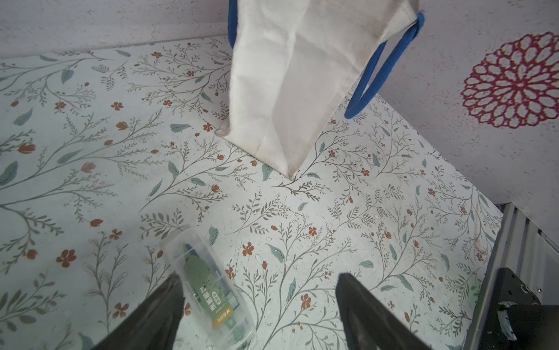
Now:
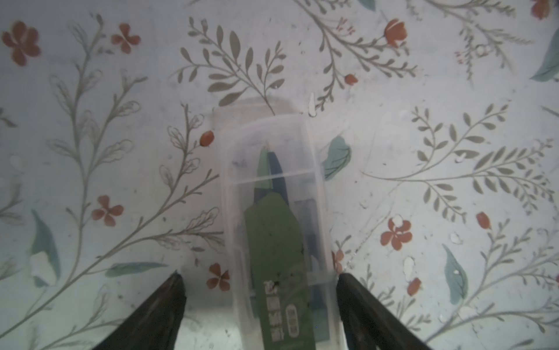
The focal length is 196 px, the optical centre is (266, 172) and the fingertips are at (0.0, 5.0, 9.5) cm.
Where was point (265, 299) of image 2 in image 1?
[202, 295]
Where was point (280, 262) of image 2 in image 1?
[203, 278]
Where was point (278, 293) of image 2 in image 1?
[206, 290]
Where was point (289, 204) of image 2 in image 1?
[200, 258]
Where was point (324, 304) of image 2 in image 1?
[228, 285]
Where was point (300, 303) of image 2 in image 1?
[216, 289]
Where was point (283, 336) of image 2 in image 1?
[215, 306]
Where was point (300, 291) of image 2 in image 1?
[214, 284]
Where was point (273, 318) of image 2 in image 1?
[208, 301]
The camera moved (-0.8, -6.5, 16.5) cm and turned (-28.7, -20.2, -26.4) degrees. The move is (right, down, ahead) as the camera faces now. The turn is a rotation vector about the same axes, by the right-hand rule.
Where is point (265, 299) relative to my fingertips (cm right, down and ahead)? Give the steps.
Same point in image 1: (202, 295)
Lens distortion: small
With the camera's turn undone = (202, 295) rotated by (28.7, 20.2, 26.4) degrees = (257, 164)
Disparity in y = 164 - 299 = -135 px
Pixels from centre = 164 - 172 = -8 px
Depth = (focal length * move down - pixels from centre * move ahead) / disparity = (196 * (-6.5) - (-8) * 16.5) / (-135) = (-1274 - (-132)) / (-135) = -1142 / (-135) = 8.5 cm
Right of the camera ≈ 0.0 cm
Down from the camera ≈ 5.1 cm
From the fingertips = (right, down, depth) - fingertips = (0.0, 5.1, 8.5) - (0.0, 5.0, 9.5) = (0.0, 0.1, -1.0) cm
Would closing now pinch that exact spot? yes
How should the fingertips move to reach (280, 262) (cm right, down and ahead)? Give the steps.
Same point in image 1: (203, 278)
Lens distortion: small, but non-square pixels can throw off triangulation
Depth by eye ≈ 8.0 cm
Right of the camera ≈ 0.6 cm
Down from the camera ≈ 3.5 cm
From the fingertips = (right, down, depth) - fingertips = (0.6, 3.5, 8.0) - (0.0, 5.0, 9.5) = (0.6, -1.5, -1.5) cm
Would closing now pinch that exact spot? no
